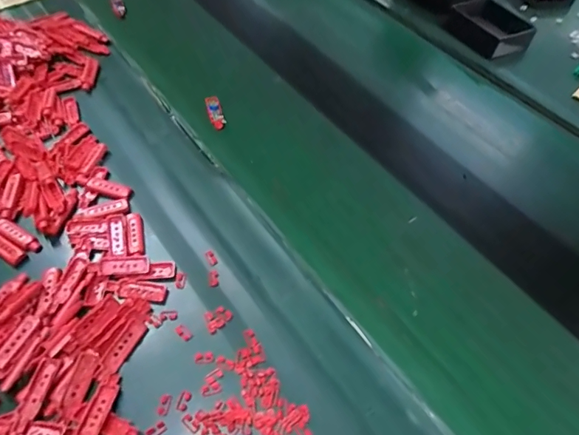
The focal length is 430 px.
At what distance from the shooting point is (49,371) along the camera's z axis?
0.343 meters

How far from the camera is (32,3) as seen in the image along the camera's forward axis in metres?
0.700

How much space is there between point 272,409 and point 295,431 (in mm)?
24

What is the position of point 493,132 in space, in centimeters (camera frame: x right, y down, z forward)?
(40.1, -16.7, 84.2)

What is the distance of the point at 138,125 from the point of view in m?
0.514

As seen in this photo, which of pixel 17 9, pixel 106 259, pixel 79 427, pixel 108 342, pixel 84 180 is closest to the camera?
pixel 79 427

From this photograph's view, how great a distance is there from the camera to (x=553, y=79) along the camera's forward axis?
0.627m

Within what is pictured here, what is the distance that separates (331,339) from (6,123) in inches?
17.75

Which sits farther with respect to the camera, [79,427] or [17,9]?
[17,9]

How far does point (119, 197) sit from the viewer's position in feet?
1.467

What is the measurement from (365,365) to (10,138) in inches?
18.21

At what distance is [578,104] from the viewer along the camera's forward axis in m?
0.605

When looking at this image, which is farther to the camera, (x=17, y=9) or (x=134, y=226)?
(x=17, y=9)

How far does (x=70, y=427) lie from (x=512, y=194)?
890mm

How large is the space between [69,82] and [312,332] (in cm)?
45.1

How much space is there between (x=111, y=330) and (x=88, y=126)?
27.3cm

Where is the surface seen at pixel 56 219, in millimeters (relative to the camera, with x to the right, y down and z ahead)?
(-231, 2, 426)

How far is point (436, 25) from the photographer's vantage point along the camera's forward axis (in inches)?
27.25

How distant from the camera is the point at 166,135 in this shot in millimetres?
502

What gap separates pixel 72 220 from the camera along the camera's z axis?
43.2cm

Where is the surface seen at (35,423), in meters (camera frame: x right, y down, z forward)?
(-0.190, 0.154, 0.321)

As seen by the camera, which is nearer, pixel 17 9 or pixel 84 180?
pixel 84 180

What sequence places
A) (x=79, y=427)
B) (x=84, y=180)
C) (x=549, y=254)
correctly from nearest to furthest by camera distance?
(x=79, y=427) < (x=84, y=180) < (x=549, y=254)
